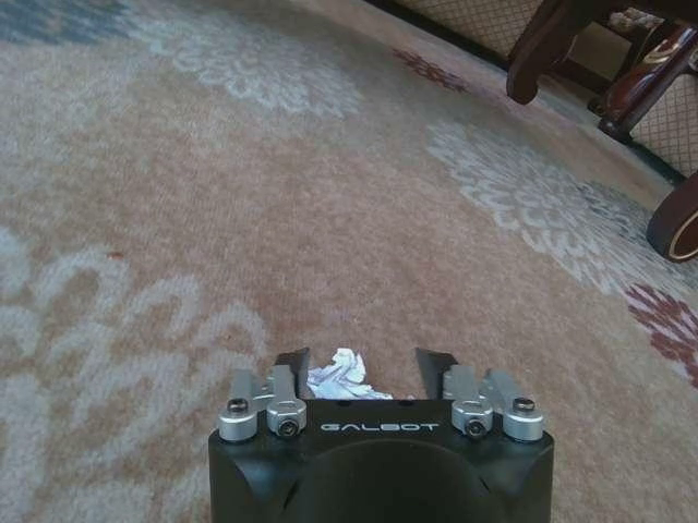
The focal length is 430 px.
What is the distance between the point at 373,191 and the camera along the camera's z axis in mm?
429

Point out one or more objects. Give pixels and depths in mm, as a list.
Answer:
- small white paper scrap [340, 374]: 236 mm

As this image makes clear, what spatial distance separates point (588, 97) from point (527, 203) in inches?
79.94

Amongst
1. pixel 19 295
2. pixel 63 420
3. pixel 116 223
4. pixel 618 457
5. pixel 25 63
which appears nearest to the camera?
pixel 63 420

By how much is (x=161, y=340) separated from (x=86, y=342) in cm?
3.3

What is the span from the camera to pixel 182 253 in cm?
26.4

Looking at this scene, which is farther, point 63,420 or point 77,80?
point 77,80

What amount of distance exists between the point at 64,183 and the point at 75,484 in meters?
0.185

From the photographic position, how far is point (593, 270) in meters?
0.515

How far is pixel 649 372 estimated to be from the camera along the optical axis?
0.394 metres

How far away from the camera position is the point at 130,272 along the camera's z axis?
0.237 m

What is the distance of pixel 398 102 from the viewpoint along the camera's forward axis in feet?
2.260

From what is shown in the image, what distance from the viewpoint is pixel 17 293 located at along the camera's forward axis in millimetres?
201

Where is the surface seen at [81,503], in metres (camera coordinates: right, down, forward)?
(-0.096, 0.088, 0.155)

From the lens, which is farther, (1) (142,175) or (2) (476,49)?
(2) (476,49)

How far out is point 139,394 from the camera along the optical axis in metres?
0.191

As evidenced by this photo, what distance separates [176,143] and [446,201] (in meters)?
0.291

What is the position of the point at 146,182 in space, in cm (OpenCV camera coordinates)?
(-13.8, -5.7, 29.7)
